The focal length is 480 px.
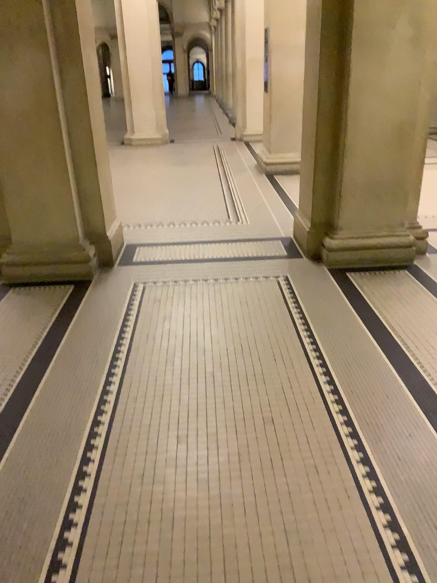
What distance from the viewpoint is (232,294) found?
3.60m

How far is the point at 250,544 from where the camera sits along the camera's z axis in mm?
1655

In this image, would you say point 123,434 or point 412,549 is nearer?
point 412,549

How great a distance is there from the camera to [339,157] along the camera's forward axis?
382 cm

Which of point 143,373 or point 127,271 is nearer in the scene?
point 143,373

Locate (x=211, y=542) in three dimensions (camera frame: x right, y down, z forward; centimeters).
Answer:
(-2, 89, 167)

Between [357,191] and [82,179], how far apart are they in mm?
2175

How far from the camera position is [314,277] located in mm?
3857

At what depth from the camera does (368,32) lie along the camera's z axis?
11.1 feet

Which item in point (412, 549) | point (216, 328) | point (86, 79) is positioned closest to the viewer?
point (412, 549)

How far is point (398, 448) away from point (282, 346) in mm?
962

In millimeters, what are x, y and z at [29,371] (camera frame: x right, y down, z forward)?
(-1060, 485, 2723)

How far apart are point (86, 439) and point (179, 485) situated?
20.8 inches

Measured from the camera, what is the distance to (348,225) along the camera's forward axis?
3.93m

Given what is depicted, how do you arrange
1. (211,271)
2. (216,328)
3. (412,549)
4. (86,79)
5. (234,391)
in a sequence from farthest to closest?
(211,271)
(86,79)
(216,328)
(234,391)
(412,549)

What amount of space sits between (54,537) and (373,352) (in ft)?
6.18

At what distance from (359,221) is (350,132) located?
698 mm

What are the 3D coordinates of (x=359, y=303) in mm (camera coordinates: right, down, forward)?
(1004, 126, 3414)

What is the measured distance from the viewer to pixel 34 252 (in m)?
3.87

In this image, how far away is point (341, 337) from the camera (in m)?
2.97

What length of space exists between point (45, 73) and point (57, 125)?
352 mm

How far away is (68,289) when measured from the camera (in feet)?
12.4

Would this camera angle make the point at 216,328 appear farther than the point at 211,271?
No
